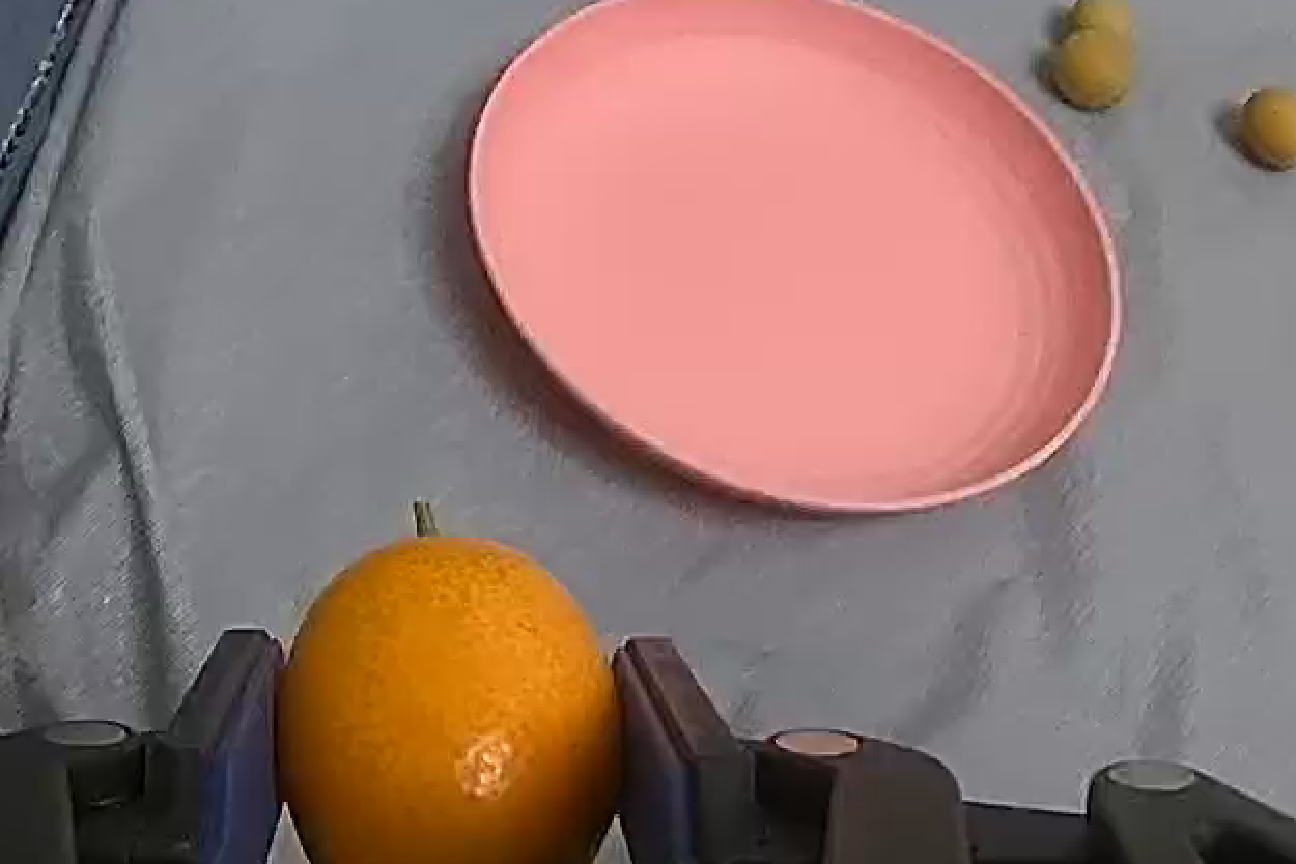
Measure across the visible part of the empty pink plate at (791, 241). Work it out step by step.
Real size ≈ 20.1 cm
Edges: (488, 97), (1096, 401)
Size in the image = √((1096 - 488)² + (401 - 97)²) = 680 px
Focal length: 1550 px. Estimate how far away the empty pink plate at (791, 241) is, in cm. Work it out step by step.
Distance from the camera = focal length × real size / size in the image = 1550 × 20.1 / 680 = 45.8 cm
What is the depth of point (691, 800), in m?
0.11
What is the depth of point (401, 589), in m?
0.14
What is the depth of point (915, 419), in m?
0.43
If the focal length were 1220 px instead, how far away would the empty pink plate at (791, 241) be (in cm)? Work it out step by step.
Distance from the camera = focal length × real size / size in the image = 1220 × 20.1 / 680 = 36.1 cm
